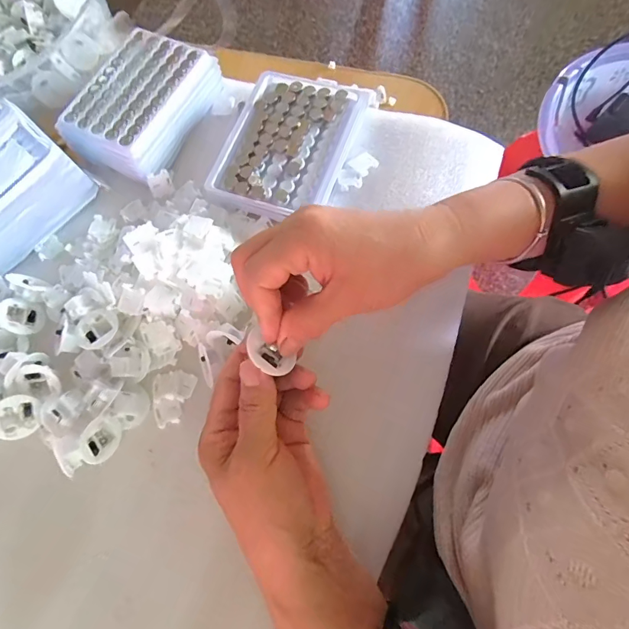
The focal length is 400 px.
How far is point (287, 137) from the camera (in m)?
0.329
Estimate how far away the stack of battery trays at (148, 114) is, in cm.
36.5
